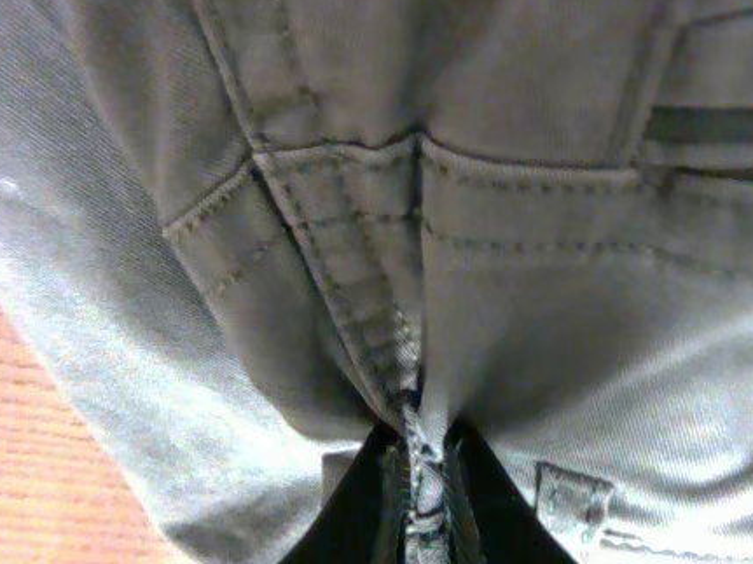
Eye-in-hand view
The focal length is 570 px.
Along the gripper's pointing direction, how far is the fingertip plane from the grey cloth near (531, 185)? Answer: 1.2 cm
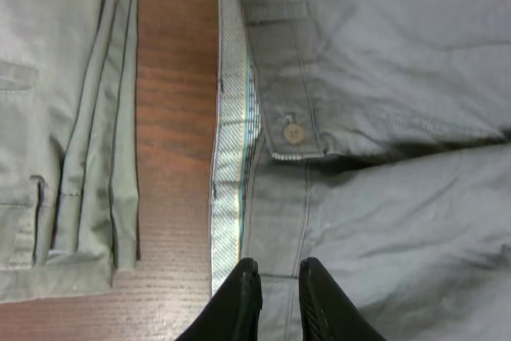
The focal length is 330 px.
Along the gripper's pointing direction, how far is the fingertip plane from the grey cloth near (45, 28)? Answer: 13.7 cm
